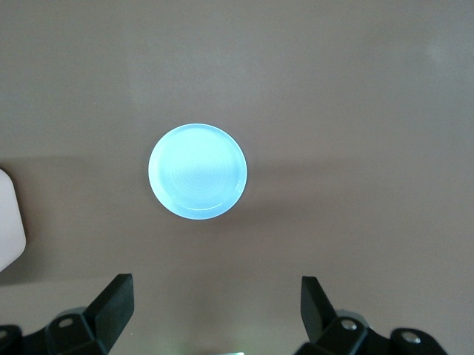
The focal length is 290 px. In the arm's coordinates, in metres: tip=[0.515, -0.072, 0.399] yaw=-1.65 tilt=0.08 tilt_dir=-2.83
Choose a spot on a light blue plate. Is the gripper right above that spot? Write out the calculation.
Light blue plate: at (196, 166)
Spot straight below the gripper: (225, 171)
Offset right in the image ≈ -0.054 m
Offset up in the image ≈ 0.010 m
Image right, in the arm's axes = (cos(yaw), sin(yaw)) = (cos(-1.65), sin(-1.65)) = (-0.079, -0.997)
Image up, in the arm's axes = (-sin(yaw), cos(yaw)) = (0.997, -0.079)
Move = offset right × image right + offset up × image up = -0.054 × (-0.079, -0.997) + 0.010 × (0.997, -0.079) = (0.014, 0.053) m
Target = tip + move = (0.515, -0.072) + (0.014, 0.053) = (0.529, -0.019) m
Length of the move = √(0.014² + 0.053²) = 0.055 m
Lined up (within 0.02 m)? 0.055 ≥ 0.02, so no
